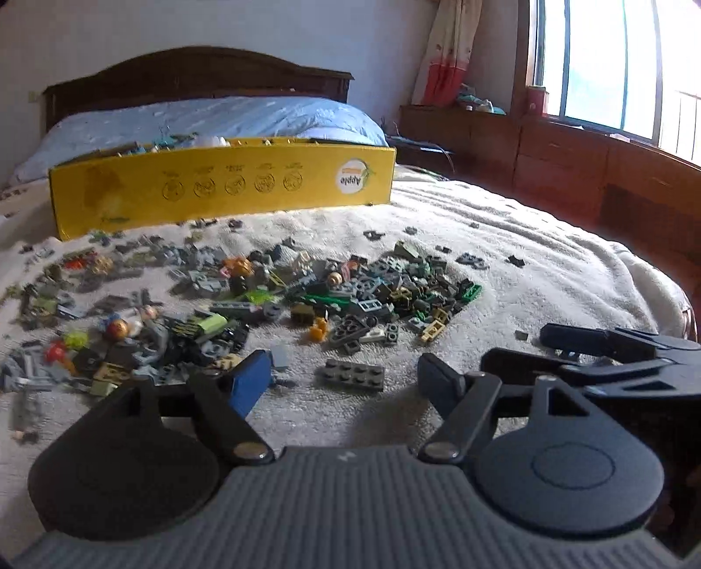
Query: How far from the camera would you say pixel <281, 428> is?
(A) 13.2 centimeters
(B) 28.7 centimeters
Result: A
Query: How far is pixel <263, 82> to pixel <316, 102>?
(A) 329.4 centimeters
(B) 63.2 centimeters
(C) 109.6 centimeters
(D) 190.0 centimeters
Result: B
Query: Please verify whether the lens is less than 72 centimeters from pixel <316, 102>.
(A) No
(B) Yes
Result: A
